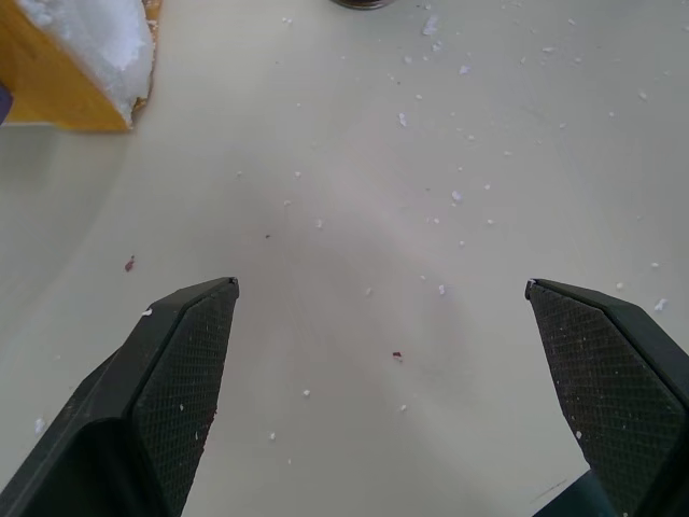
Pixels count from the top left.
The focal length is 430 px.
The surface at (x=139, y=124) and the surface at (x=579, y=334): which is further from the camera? surface at (x=139, y=124)
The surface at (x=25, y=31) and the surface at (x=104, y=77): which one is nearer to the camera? surface at (x=25, y=31)
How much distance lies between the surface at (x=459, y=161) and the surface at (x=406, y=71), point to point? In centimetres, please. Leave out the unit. 5.8
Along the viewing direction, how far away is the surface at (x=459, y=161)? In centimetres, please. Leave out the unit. 20.1
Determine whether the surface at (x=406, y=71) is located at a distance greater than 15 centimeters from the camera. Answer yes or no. Yes.
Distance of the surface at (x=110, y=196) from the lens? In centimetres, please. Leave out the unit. 19.8
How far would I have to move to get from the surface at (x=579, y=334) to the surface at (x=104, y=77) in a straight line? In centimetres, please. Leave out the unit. 21.2
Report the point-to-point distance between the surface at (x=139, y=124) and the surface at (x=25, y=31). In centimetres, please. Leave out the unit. 5.9
